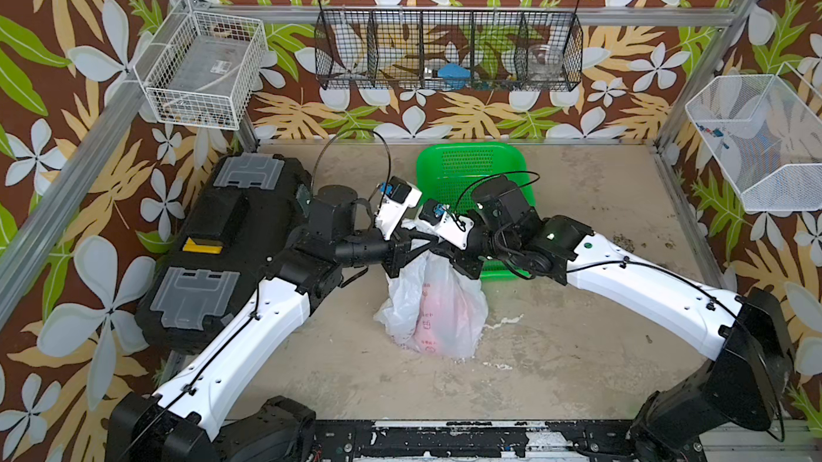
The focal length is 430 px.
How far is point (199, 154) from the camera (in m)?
1.013
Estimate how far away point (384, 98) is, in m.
1.166
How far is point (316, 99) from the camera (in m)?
1.167
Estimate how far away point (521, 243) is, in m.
0.598
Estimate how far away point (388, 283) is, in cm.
75.3
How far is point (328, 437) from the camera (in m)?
0.766
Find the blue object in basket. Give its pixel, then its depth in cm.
(454, 74), 96.6 cm
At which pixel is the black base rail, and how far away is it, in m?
(334, 445), 0.757 m
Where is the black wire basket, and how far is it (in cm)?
(407, 42), 99.9 cm
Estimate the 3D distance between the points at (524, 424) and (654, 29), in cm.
89.4
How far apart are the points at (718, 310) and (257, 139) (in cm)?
117.7
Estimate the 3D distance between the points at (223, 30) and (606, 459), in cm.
113.4
